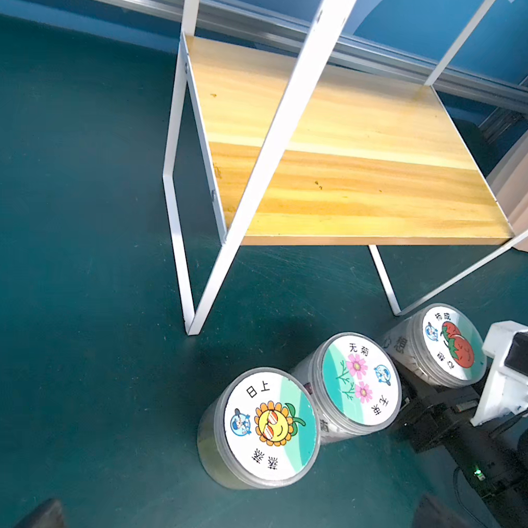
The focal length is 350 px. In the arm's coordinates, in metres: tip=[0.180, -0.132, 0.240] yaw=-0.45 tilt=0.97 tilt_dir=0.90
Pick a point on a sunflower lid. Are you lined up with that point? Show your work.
Sunflower lid: pixel (271, 436)
Spot straight below the gripper: (157, 488)
Error right in the picture ≈ 0.070 m
Error up in the picture ≈ 0.032 m
Picture right, in the arm's axes = (cos(yaw), sin(yaw)) = (cos(-0.45), sin(-0.45)) = (0.900, -0.435)
Picture up, in the arm's axes = (-sin(yaw), cos(yaw)) = (0.435, 0.900)
Move = error right * picture right + error up * picture up = 0.070 * (0.900, -0.435) + 0.032 * (0.435, 0.900) = (0.077, -0.002) m
Target = tip + move = (0.180, -0.132) + (0.077, -0.002) = (0.257, -0.134) m
Length of the move = sqrt(0.077^2 + (-0.002)^2) = 0.077 m
Lined up (within 0.02 m)? 0.077 >= 0.02, so no
